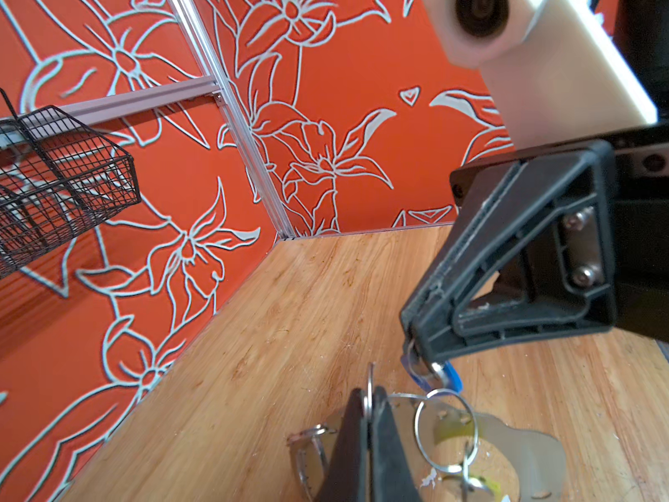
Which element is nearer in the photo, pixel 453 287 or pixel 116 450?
pixel 453 287

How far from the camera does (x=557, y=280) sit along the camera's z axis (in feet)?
0.32

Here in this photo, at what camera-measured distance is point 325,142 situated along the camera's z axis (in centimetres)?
69.4

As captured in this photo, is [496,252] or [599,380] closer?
[496,252]

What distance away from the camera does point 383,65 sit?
55.4 cm

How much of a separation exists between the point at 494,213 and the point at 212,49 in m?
0.79

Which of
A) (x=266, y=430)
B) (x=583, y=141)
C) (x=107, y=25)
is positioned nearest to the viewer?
(x=583, y=141)

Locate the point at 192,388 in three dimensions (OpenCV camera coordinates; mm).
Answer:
(-225, 206, 493)

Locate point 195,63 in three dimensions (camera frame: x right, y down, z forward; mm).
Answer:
(-310, -399, 665)

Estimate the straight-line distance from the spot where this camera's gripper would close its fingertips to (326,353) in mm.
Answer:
364

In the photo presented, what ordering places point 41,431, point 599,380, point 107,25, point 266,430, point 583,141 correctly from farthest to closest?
point 107,25, point 41,431, point 266,430, point 599,380, point 583,141

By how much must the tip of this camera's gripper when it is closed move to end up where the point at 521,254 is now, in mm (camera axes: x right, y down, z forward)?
(66, -46, 12)

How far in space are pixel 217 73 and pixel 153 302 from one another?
1.625 feet

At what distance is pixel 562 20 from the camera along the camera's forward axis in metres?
0.08

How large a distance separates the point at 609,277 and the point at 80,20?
733 mm

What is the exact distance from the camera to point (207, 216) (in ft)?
2.22

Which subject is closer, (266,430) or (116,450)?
(266,430)

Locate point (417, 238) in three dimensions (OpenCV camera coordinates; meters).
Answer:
(0.186, -0.026, 0.599)

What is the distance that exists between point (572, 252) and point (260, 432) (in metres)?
0.41

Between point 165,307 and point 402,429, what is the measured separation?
23.31 inches

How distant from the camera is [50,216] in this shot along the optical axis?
44.9 cm

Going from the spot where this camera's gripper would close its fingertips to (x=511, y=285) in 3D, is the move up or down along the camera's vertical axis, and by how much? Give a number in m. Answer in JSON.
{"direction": "up", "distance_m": 0.034}

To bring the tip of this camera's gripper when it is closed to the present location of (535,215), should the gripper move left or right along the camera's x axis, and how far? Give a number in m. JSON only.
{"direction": "right", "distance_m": 0.058}

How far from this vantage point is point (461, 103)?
537 millimetres

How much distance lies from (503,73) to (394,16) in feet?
1.73

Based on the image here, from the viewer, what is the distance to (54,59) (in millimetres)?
462

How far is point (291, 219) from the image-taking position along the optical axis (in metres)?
0.88
